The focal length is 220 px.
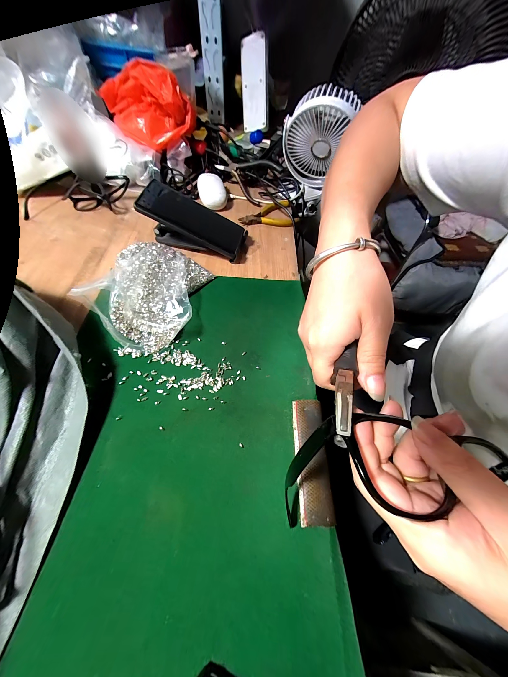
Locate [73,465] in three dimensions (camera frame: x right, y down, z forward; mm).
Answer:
(-178, 126, 216)

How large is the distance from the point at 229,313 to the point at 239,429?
165 mm

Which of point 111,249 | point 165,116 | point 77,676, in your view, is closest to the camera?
point 77,676

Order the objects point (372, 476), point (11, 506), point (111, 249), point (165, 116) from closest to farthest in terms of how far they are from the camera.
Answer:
point (372, 476), point (11, 506), point (111, 249), point (165, 116)

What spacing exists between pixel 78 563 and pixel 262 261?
0.420 meters

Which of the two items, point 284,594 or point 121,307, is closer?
point 284,594

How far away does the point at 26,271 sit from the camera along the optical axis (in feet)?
1.121

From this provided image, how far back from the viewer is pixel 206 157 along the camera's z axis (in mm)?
494

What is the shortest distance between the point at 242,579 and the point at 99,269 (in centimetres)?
43.3

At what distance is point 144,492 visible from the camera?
0.216 meters

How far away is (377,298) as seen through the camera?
13.9 centimetres

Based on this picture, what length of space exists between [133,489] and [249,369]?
0.564 feet

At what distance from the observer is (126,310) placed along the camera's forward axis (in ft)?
0.994

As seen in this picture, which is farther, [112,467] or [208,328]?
[208,328]

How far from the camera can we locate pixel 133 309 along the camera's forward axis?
304 mm

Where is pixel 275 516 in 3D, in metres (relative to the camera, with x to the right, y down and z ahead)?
(0.021, 0.172, 0.210)

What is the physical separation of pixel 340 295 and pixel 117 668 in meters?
0.317

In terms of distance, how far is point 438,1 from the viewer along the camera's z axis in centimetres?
48.0

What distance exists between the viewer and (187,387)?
10.49 inches

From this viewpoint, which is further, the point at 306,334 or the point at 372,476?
the point at 306,334

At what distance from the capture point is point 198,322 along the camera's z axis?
313 mm

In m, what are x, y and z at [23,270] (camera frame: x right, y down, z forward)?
(-0.363, -0.107, 0.343)

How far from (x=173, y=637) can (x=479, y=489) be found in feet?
0.799
